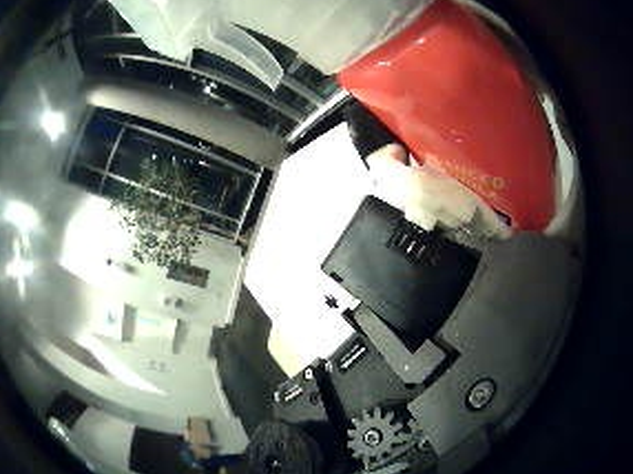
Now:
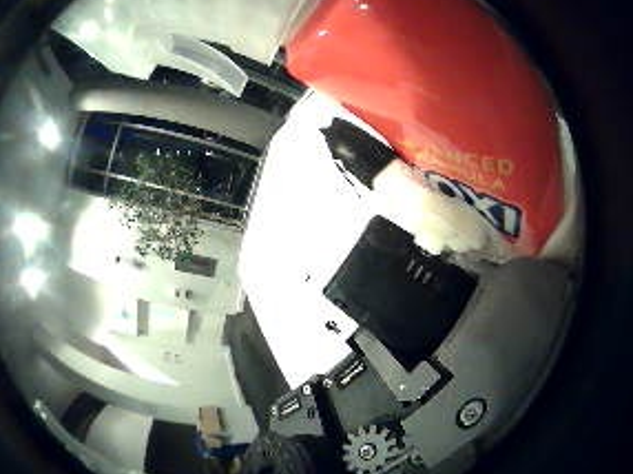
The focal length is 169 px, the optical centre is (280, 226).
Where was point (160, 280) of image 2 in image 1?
[150, 286]
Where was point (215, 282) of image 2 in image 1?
[206, 293]
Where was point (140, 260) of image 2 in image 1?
[131, 264]
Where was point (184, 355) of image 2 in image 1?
[169, 364]
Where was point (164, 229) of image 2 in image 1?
[164, 235]
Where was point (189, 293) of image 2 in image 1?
[178, 302]
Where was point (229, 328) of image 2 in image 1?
[216, 341]
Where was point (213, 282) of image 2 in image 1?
[204, 293]
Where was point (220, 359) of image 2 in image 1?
[206, 371]
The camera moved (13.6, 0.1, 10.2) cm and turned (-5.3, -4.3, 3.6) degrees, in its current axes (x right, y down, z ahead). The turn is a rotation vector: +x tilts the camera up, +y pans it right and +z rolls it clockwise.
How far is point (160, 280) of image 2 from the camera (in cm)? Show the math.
Same point in image 1: (150, 286)
Lens distortion: too large to triangulate
Estimated depth ≈ 249.8 cm
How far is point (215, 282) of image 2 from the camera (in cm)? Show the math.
Same point in image 1: (206, 293)
Lens distortion: too large to triangulate
Estimated depth ≈ 288.7 cm
